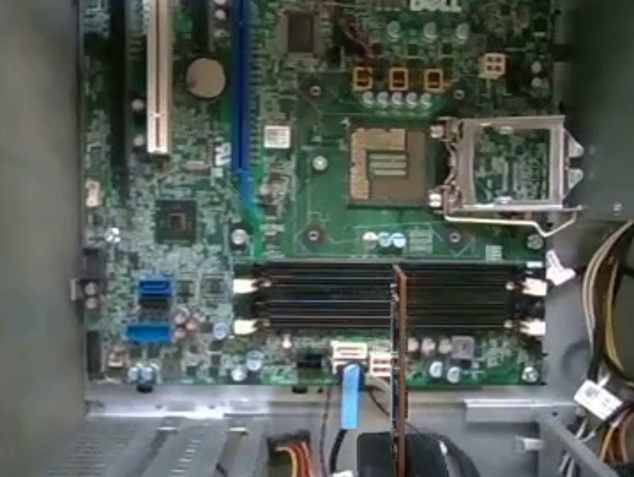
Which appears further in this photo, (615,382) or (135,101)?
(615,382)

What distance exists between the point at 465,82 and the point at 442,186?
0.183ft

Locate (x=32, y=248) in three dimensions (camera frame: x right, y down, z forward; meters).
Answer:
(-0.126, 0.004, 0.316)

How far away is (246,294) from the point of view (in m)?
0.358

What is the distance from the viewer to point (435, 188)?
1.203ft

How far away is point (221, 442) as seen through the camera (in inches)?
13.28

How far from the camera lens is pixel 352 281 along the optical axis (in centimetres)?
36.5

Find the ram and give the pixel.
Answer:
(400,366)

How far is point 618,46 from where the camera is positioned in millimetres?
304

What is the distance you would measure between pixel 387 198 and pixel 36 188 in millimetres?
169

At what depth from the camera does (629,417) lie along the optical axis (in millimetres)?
342

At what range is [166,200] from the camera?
36.8 cm

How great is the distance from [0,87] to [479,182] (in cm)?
22.9

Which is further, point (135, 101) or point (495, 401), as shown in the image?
point (495, 401)

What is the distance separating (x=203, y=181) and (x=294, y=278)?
0.069 m

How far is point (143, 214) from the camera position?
369mm

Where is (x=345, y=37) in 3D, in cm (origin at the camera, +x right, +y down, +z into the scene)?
(1.5, -10.3, 36.4)
